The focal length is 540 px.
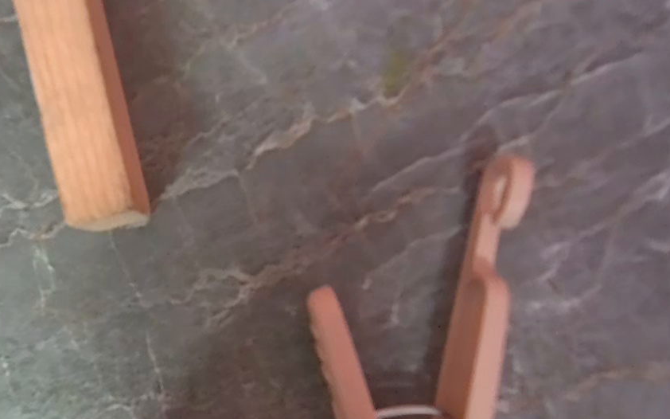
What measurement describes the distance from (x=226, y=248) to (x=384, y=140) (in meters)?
0.037

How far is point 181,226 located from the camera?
0.350 ft

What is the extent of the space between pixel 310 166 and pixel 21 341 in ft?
0.228

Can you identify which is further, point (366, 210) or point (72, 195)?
point (366, 210)

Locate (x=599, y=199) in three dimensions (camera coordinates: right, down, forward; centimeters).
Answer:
(4.7, 0.0, 12.3)

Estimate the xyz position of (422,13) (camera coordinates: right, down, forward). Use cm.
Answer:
(1.5, -3.4, 11.9)

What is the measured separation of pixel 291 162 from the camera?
0.112 m

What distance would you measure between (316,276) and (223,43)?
47 mm

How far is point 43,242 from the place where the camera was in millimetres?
101

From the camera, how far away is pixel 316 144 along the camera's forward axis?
0.372ft

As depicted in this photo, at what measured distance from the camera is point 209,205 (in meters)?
0.108

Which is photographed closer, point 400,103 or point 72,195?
point 72,195

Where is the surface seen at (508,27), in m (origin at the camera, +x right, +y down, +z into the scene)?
(0.030, -0.031, 0.122)

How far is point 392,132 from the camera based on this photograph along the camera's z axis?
0.116 meters

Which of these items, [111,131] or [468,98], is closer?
[111,131]

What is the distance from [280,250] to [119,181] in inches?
1.46

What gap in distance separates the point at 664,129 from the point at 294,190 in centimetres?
6.9

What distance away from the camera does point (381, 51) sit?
11.7cm

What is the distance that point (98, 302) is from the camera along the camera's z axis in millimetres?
102

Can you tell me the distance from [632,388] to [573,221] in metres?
0.033

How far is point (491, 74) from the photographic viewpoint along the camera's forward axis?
0.121 metres
